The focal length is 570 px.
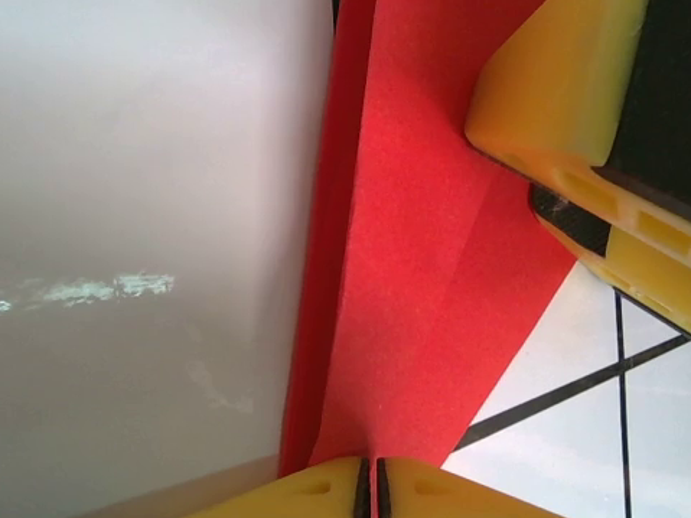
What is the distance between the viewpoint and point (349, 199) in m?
0.097

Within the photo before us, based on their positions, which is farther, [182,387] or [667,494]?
[667,494]

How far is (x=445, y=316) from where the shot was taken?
109mm

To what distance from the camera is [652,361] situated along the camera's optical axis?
179mm

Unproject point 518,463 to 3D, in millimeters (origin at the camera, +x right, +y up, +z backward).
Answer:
(41, -48, -131)

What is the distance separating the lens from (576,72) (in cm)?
7.2

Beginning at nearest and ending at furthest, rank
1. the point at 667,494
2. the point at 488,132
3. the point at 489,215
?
the point at 488,132
the point at 489,215
the point at 667,494

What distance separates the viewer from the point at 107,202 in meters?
0.074

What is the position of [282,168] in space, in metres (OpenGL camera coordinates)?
(-0.010, 0.014, -0.092)

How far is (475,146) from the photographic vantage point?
0.106 m

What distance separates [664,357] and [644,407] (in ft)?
0.071

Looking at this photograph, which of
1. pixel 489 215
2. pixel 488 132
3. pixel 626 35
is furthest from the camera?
pixel 489 215

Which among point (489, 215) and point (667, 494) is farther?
point (667, 494)

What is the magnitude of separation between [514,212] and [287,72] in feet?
0.198

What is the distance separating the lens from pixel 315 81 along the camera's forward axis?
96mm

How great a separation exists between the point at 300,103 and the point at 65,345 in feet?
0.167

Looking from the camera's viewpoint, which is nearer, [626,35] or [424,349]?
[626,35]

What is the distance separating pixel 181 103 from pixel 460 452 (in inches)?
3.39

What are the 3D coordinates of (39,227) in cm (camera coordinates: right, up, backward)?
(-3.7, 0.4, -6.9)

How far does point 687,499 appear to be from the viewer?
19.7 centimetres

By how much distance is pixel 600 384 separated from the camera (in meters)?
0.157

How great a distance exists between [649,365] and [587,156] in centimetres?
13.8

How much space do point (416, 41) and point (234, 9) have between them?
0.108ft
